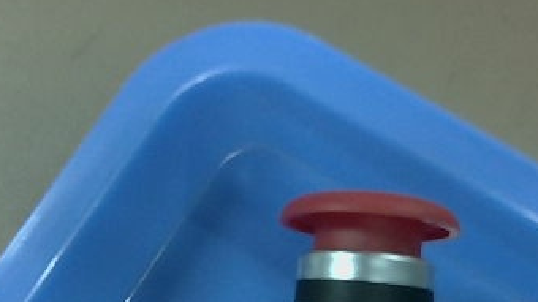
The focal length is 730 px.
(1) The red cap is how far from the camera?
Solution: 0.143 metres
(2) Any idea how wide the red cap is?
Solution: 0.011 metres
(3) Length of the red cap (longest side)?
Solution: 0.035 metres
